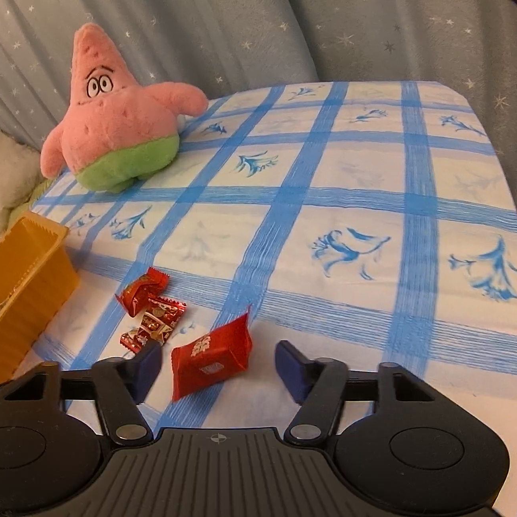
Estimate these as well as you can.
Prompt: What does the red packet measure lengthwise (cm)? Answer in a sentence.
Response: The real-world length of the red packet comes to approximately 5.2 cm.

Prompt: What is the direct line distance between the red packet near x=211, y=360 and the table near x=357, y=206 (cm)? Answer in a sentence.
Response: distance from the red packet to the table is roughly 16.5 cm

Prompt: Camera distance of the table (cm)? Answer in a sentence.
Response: Relative to the camera, the table sits at a depth of 21.8 cm.

